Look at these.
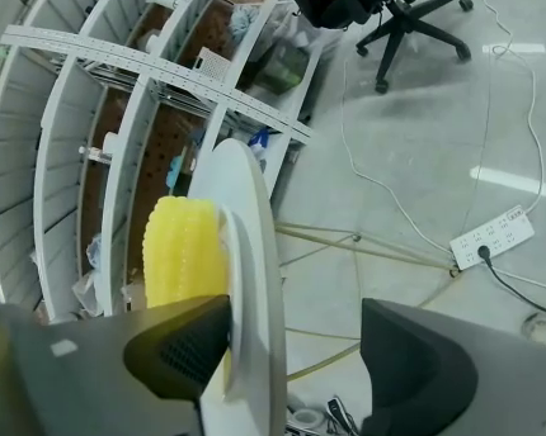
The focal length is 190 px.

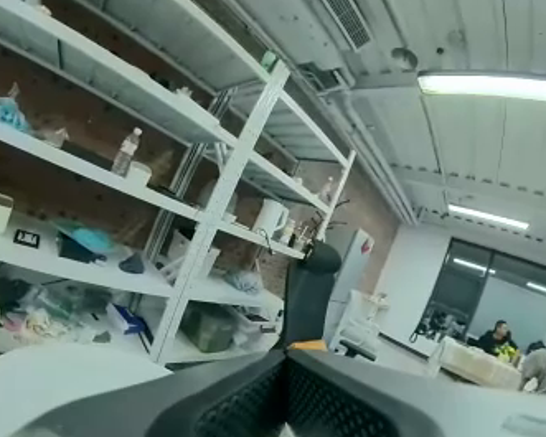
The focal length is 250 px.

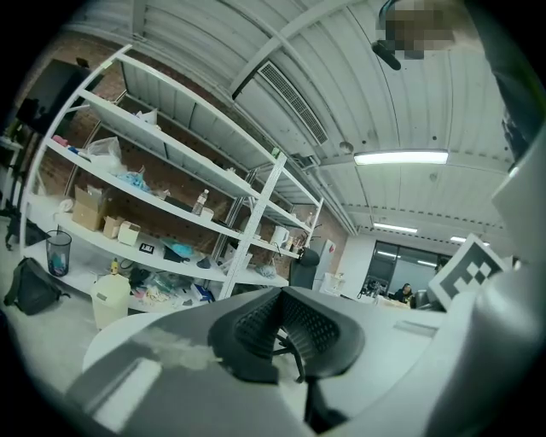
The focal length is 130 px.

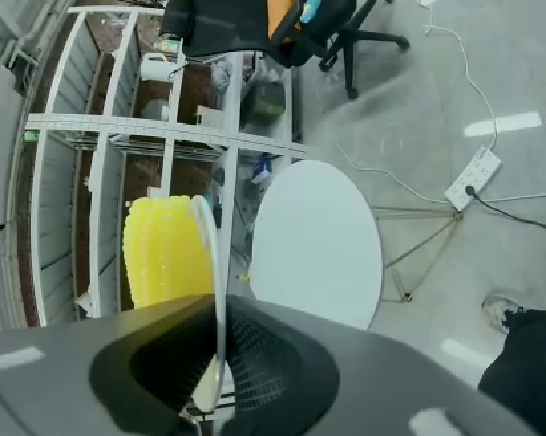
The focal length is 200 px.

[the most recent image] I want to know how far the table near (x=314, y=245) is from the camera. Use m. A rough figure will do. 0.46 metres
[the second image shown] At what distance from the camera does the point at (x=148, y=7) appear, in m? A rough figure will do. 0.96 metres
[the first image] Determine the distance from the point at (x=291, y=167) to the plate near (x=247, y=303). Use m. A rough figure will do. 1.23 metres
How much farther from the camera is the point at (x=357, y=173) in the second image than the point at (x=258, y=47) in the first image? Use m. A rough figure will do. 2.21 metres
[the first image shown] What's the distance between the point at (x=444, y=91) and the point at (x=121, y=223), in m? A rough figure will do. 1.92 metres
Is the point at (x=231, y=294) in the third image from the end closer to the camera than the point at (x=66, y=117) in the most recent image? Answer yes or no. No
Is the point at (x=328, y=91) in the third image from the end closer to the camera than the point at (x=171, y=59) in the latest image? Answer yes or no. No
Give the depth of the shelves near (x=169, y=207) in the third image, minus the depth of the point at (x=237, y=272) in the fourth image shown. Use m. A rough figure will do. -1.12 metres
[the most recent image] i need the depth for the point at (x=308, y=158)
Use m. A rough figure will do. 1.46 metres
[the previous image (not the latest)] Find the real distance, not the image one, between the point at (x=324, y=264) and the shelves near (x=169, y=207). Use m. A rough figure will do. 2.54 metres
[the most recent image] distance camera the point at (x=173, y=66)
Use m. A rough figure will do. 1.05 metres
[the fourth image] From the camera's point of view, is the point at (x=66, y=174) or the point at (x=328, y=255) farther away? The point at (x=66, y=174)
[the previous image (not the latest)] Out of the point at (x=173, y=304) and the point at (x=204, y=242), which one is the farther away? The point at (x=204, y=242)
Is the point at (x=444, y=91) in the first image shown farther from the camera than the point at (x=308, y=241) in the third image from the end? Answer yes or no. No
